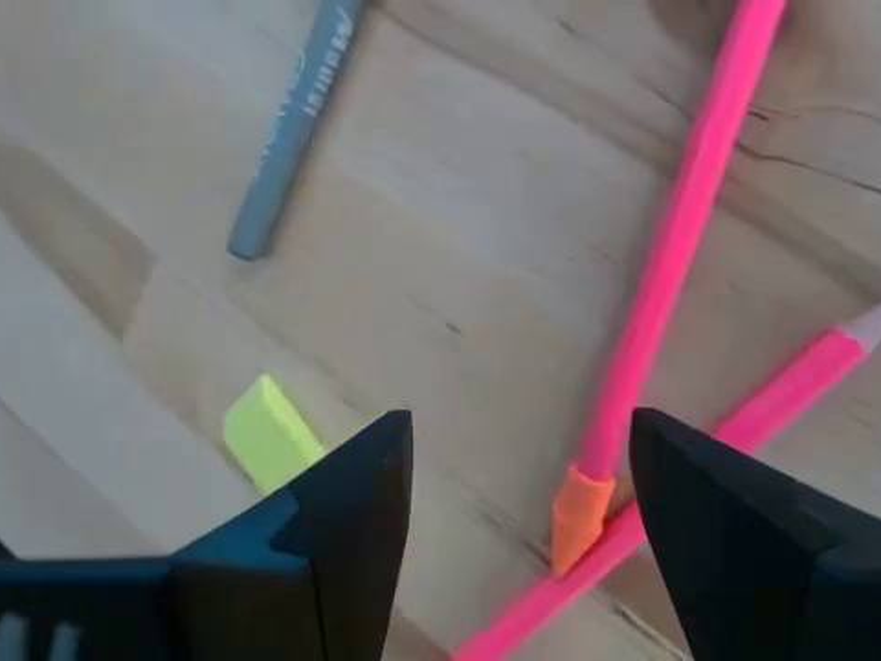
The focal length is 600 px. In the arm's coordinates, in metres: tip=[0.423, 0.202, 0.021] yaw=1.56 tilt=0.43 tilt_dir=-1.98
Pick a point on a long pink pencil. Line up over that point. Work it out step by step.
Long pink pencil: pixel (584, 494)
Spot straight below the gripper: (560, 398)
Error right in the picture ~ 0.007 m
Error up in the picture ~ -0.019 m
Picture right, in the arm's axes = (cos(yaw), sin(yaw)) = (cos(1.56), sin(1.56)) = (0.011, 1.000)
Picture up, in the arm's axes = (-sin(yaw), cos(yaw)) = (-1.000, 0.011)
Move = error right * picture right + error up * picture up = 0.007 * (0.011, 1.000) + (-0.019) * (-1.000, 0.011) = (0.019, 0.007) m
Goal = tip + move = (0.423, 0.202) + (0.019, 0.007) = (0.442, 0.209) m
Length of the move = sqrt(0.019**2 + 0.007**2) = 0.02025 m
Lined up to begin with (within 0.02 m)? 0.02025 >= 0.02, so no
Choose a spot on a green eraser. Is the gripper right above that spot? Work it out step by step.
Green eraser: pixel (274, 447)
Spot straight below the gripper: (560, 398)
Error right in the picture ~ -0.074 m
Error up in the picture ~ -0.020 m
Picture right, in the arm's axes = (cos(yaw), sin(yaw)) = (cos(1.56), sin(1.56)) = (0.011, 1.000)
Picture up, in the arm's axes = (-sin(yaw), cos(yaw)) = (-1.000, 0.011)
Move = error right * picture right + error up * picture up = -0.074 * (0.011, 1.000) + (-0.020) * (-1.000, 0.011) = (0.019, -0.074) m
Goal = tip + move = (0.423, 0.202) + (0.019, -0.074) = (0.442, 0.128) m
Length of the move = sqrt(0.019**2 + (-0.074)**2) = 0.076 m
Lined up (within 0.02 m)? 0.076 >= 0.02, so no
